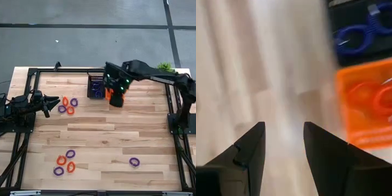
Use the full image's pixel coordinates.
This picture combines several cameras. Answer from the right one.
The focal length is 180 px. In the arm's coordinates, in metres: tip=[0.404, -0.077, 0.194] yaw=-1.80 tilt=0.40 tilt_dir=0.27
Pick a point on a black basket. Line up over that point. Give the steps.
Black basket: pixel (376, 46)
Spot straight below the gripper: (299, 108)
Gap right in the image ≈ 0.119 m
Gap up in the image ≈ 0.100 m
Image right, in the arm's axes = (cos(yaw), sin(yaw)) = (cos(-1.80), sin(-1.80)) = (-0.227, -0.974)
Image up, in the arm's axes = (-sin(yaw), cos(yaw)) = (0.974, -0.227)
Move = gap right · image right + gap up · image up = 0.119 · (-0.227, -0.974) + 0.100 · (0.974, -0.227) = (0.070, -0.139) m
Target = tip + move = (0.404, -0.077) + (0.070, -0.139) = (0.474, -0.216) m
Length of the move = √(0.070² + (-0.139)²) = 0.156 m
Lined up to begin with (within 0.02 m)? 0.156 ≥ 0.02, so no
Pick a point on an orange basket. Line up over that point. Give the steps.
Orange basket: pixel (387, 130)
Spot straight below the gripper: (299, 108)
Gap right in the image ≈ 0.136 m
Gap up in the image ≈ -0.032 m
Image right, in the arm's axes = (cos(yaw), sin(yaw)) = (cos(-1.80), sin(-1.80)) = (-0.227, -0.974)
Image up, in the arm's axes = (-sin(yaw), cos(yaw)) = (0.974, -0.227)
Move = gap right · image right + gap up · image up = 0.136 · (-0.227, -0.974) + (-0.032) · (0.974, -0.227) = (-0.062, -0.125) m
Target = tip + move = (0.404, -0.077) + (-0.062, -0.125) = (0.342, -0.202) m
Length of the move = √((-0.062)² + (-0.125)²) = 0.140 m
Lined up to begin with (within 0.02 m)? 0.140 ≥ 0.02, so no
